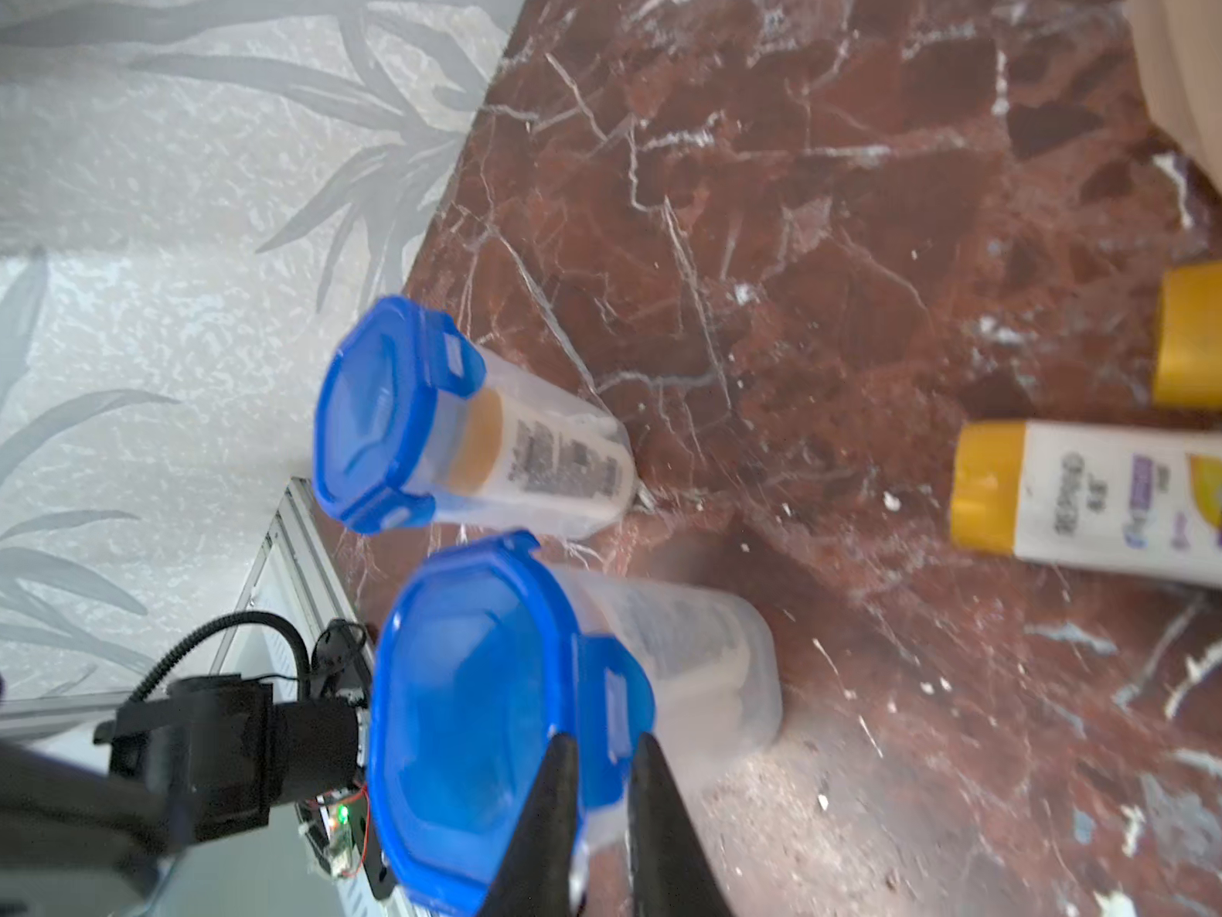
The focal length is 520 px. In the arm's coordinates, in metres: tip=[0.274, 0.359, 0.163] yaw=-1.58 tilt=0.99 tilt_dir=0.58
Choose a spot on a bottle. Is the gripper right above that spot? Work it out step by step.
Bottle: pixel (1210, 509)
Spot straight below the gripper: (848, 689)
Error right in the image ≈ 0.107 m
Error up in the image ≈ 0.051 m
Image right, in the arm's axes = (cos(yaw), sin(yaw)) = (cos(-1.58), sin(-1.58)) = (-0.009, -1.000)
Image up, in the arm's axes = (-sin(yaw), cos(yaw)) = (1.000, -0.009)
Move = error right * image right + error up * image up = 0.107 * (-0.009, -1.000) + 0.051 * (1.000, -0.009) = (0.050, -0.107) m
Goal = tip + move = (0.274, 0.359) + (0.050, -0.107) = (0.324, 0.252) m
Distance to move = sqrt(0.050^2 + (-0.107)^2) = 0.118 m
Lined up (within 0.02 m)? 0.118 >= 0.02, so no
